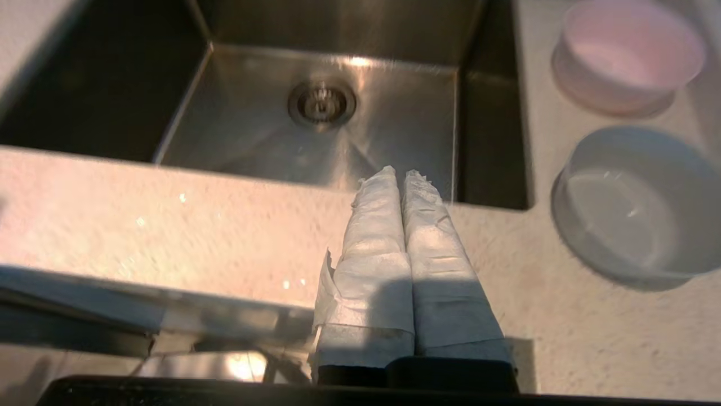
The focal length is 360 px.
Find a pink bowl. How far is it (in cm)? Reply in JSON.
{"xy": [627, 53], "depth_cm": 37.4}
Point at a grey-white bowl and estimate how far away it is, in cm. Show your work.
Pixel: (636, 206)
Endpoints: (636, 127), (636, 287)
Size in the image = 287 − 127 = 160 px
Real size ≈ 12.4 cm
Distance = focal length × real size / size in the image = 360 × 12.4 / 160 = 27.9 cm
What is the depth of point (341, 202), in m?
0.295
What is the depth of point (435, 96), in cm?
65.0
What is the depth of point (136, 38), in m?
0.522
